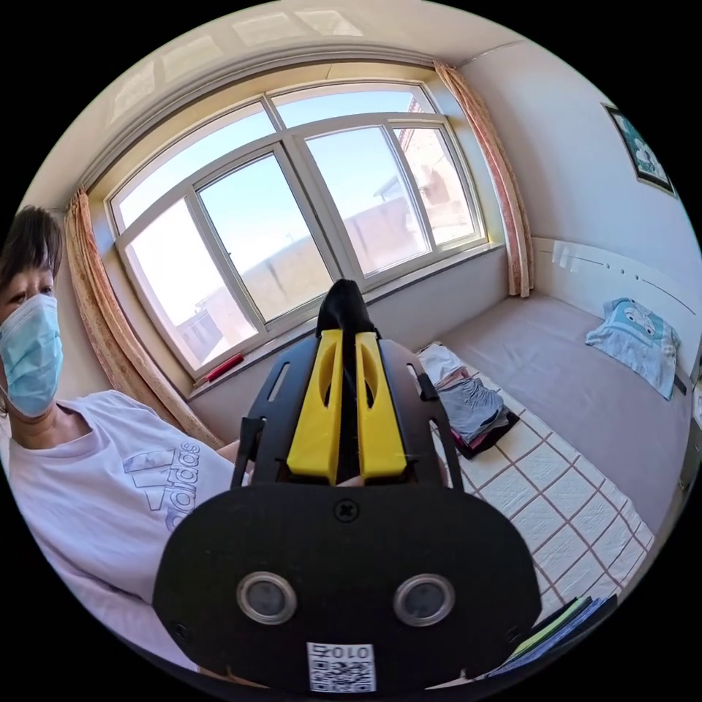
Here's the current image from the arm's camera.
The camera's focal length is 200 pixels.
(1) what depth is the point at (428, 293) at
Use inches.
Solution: That's 57 inches.
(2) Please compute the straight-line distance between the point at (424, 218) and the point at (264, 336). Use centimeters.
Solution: Looks like 160 centimeters.
